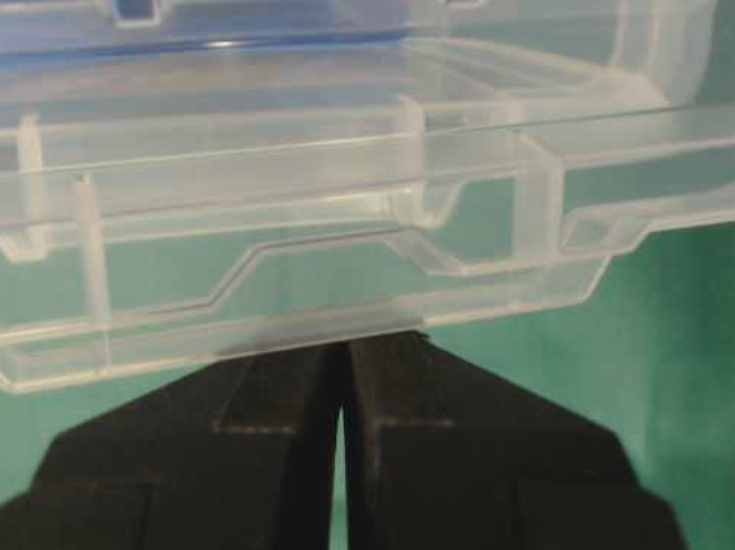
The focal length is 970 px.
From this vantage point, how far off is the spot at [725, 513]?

415 mm

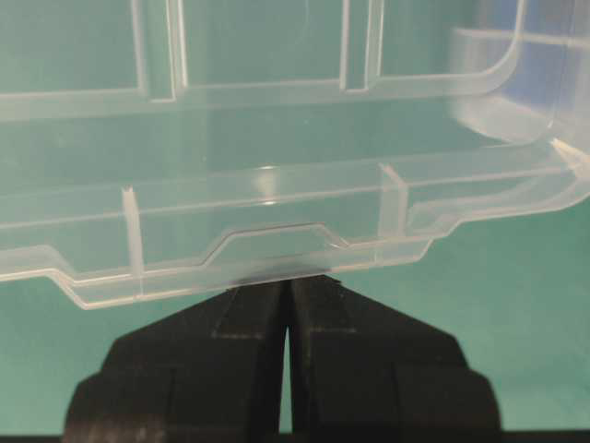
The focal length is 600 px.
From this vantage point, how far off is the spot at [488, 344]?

336 mm

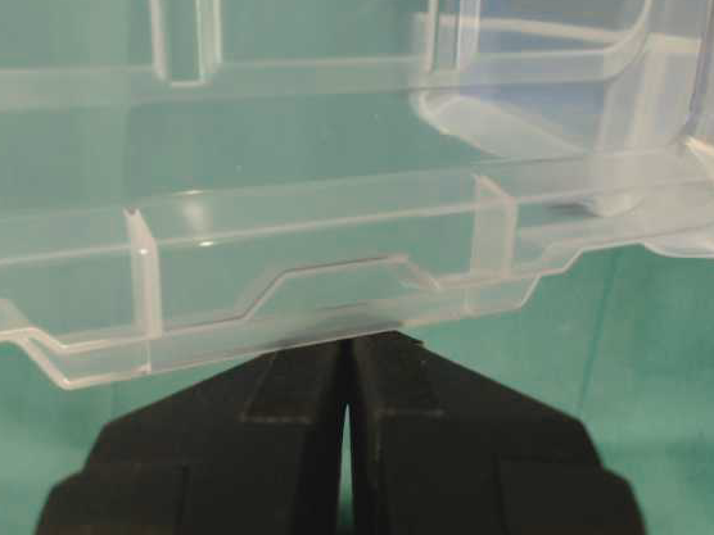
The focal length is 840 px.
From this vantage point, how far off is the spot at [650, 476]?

465 mm

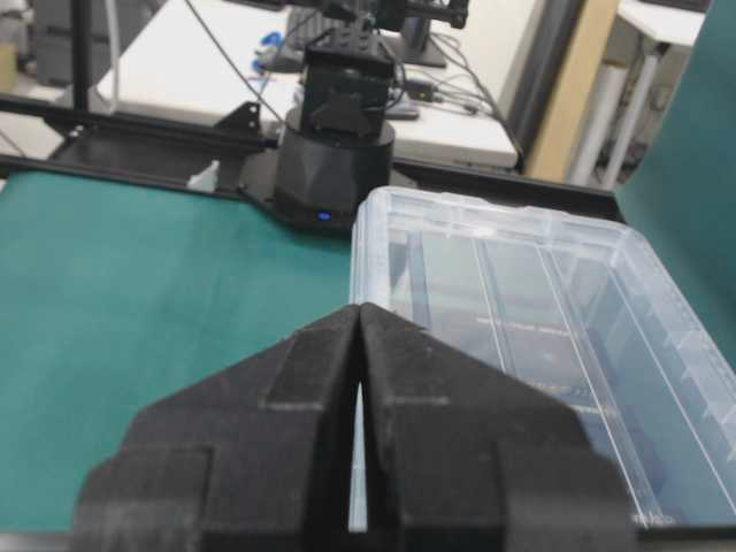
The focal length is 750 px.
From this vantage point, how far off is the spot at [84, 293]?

642 mm

